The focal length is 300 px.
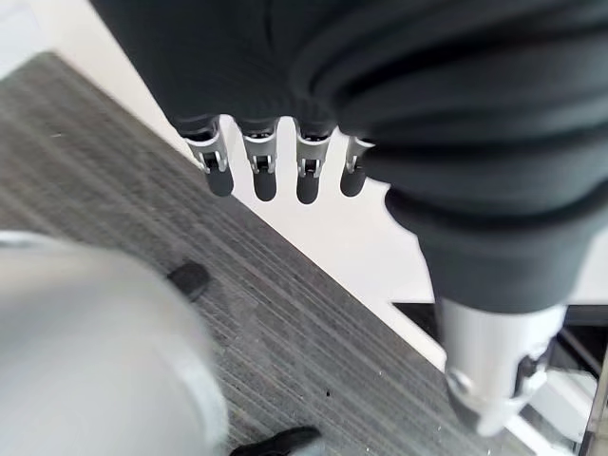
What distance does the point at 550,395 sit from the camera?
46.0cm

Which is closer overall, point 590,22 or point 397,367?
point 590,22

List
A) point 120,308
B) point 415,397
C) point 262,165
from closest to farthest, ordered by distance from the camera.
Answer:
point 262,165, point 120,308, point 415,397

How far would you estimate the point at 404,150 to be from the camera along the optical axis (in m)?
0.063

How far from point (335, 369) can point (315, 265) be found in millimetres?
231

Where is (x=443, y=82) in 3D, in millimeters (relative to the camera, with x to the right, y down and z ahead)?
(20, -25, 47)

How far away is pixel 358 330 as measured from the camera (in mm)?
688

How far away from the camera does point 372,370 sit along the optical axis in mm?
685

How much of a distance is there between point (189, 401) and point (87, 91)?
65.0 centimetres

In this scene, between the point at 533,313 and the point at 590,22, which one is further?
the point at 533,313

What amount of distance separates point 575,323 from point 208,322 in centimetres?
55.8

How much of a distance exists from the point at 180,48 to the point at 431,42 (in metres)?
0.053

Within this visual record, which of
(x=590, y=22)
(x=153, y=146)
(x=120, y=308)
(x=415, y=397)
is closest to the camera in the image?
(x=590, y=22)

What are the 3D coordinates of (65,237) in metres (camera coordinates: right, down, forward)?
(-0.443, -0.012, 0.536)

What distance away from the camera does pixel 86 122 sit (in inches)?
22.64

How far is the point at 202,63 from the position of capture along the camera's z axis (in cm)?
6.9

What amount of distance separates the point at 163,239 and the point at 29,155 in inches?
10.68

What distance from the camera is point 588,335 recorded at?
1.021 feet

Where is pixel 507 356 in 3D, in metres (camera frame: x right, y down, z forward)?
(0.056, 0.032, 0.086)

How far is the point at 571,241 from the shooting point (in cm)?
6.0

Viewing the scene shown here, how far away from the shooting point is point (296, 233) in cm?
60.2

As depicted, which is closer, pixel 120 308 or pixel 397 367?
pixel 120 308

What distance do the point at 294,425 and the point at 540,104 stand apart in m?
0.691
